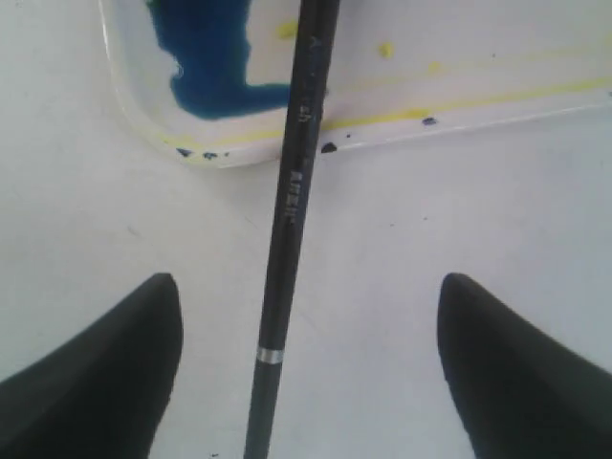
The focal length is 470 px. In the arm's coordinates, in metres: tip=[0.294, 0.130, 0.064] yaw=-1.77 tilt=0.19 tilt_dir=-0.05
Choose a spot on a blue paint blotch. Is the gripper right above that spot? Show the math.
Blue paint blotch: pixel (203, 32)
Where the gripper would land: (305, 263)
Error right in the image ≈ -0.038 m
Error up in the image ≈ 0.084 m
Image right, in the arm's axes = (cos(yaw), sin(yaw)) = (cos(-1.77), sin(-1.77)) = (-0.198, -0.980)
Image up, in the arm's axes = (-sin(yaw), cos(yaw)) = (0.980, -0.198)
Move = error right × image right + error up × image up = -0.038 × (-0.198, -0.980) + 0.084 × (0.980, -0.198) = (0.090, 0.021) m
Target = tip + move = (0.294, 0.130) + (0.090, 0.021) = (0.384, 0.151) m
Distance to move = √(0.090² + 0.021²) = 0.092 m
Lined up (within 0.02 m)? 0.092 ≥ 0.02, so no
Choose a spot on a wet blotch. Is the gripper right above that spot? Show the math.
Wet blotch: pixel (330, 147)
Where the gripper would land: (305, 263)
Error right in the image ≈ 0.007 m
Error up in the image ≈ 0.044 m
Image right, in the arm's axes = (cos(yaw), sin(yaw)) = (cos(-1.77), sin(-1.77)) = (-0.198, -0.980)
Image up, in the arm's axes = (-sin(yaw), cos(yaw)) = (0.980, -0.198)
Move = error right × image right + error up × image up = 0.007 × (-0.198, -0.980) + 0.044 × (0.980, -0.198) = (0.042, -0.016) m
Target = tip + move = (0.294, 0.130) + (0.042, -0.016) = (0.336, 0.114) m
Distance to move = √(0.042² + (-0.016)²) = 0.045 m
Lined up (within 0.02 m)? 0.045 ≥ 0.02, so no
